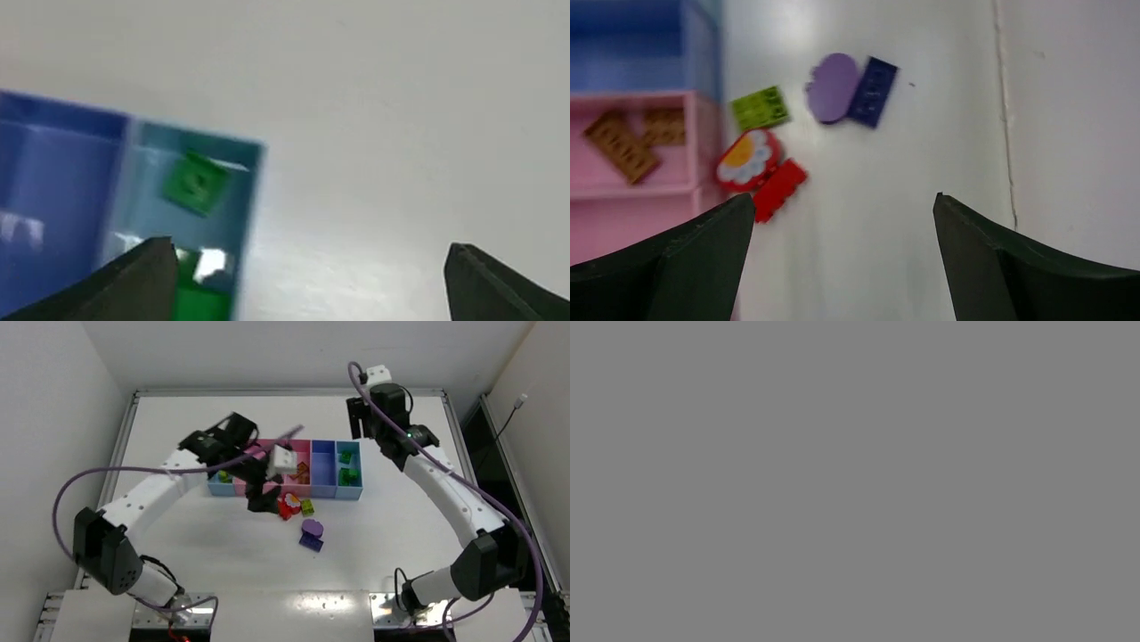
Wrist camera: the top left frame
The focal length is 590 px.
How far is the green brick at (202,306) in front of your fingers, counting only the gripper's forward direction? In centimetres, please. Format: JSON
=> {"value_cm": 7.8}
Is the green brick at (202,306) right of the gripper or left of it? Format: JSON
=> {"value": "left"}
